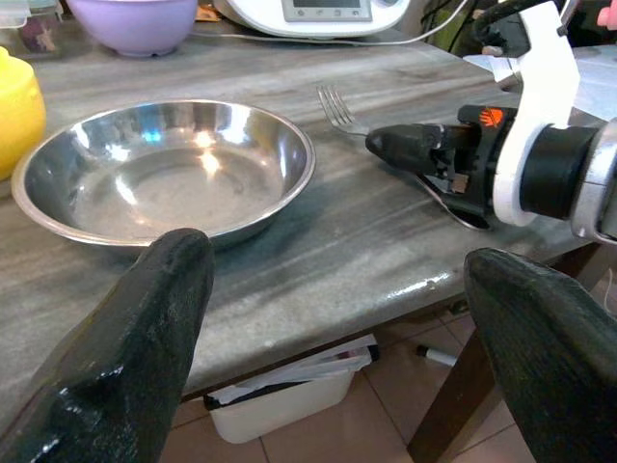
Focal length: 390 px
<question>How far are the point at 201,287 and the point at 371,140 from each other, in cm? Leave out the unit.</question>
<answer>21.1</answer>
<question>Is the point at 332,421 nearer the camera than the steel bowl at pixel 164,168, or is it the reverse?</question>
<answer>steel bowl at pixel 164,168</answer>
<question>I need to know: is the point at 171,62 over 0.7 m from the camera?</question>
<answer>no</answer>
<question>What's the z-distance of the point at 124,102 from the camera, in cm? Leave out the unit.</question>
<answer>35.5</answer>
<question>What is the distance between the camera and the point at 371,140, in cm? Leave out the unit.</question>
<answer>27.7</answer>
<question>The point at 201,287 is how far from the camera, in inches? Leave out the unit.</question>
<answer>3.6</answer>
